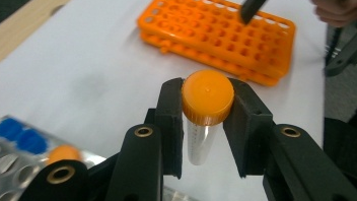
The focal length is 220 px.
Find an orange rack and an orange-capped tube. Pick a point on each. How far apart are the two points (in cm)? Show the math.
Orange rack: pixel (217, 31), depth ≈ 35.1 cm
Orange-capped tube: pixel (206, 113), depth ≈ 8.8 cm
Offset in the image plane ≈ 10.3 cm
Depth offset = 35.1 − 8.8 = 26.3 cm
Total distance = √(offset in the image plane² + depth offset²) = √(10.3² + 26.3²) = 28.2 cm
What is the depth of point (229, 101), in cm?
9.1
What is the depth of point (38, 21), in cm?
43.6
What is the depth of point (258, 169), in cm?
8.0
